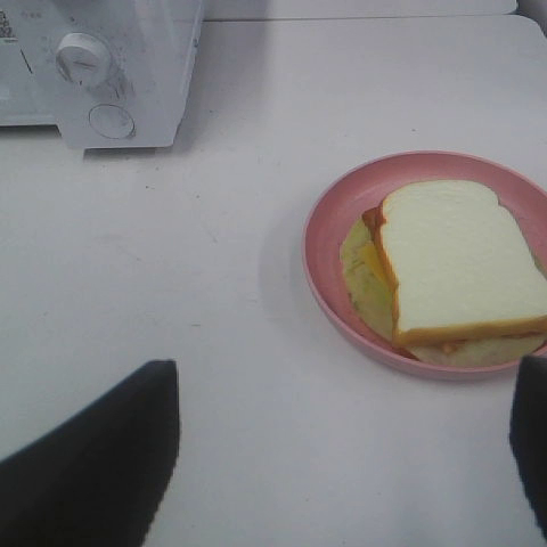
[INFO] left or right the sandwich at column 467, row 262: Right.
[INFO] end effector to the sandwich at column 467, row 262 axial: 25.4 cm.
